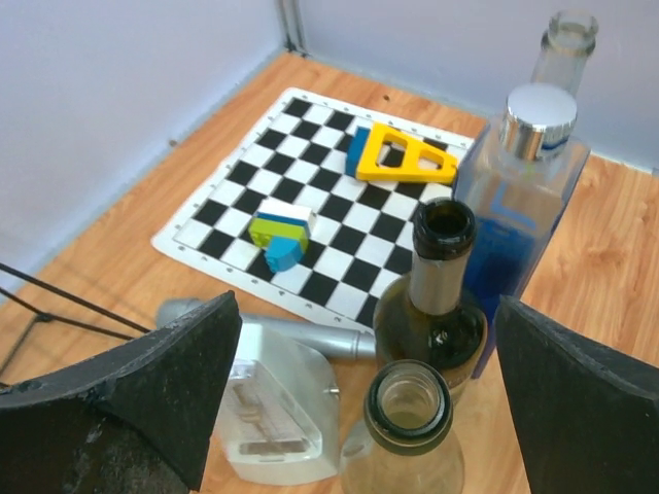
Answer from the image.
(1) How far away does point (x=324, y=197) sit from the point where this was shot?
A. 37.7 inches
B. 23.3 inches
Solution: B
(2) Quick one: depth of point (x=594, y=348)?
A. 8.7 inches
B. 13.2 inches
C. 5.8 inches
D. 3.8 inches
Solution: D
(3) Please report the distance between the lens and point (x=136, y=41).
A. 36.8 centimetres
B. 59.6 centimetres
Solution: B
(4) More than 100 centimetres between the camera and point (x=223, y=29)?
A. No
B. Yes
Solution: A
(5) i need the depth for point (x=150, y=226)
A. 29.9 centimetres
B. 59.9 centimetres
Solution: B
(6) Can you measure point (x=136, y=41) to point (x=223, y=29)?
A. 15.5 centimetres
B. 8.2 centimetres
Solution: A
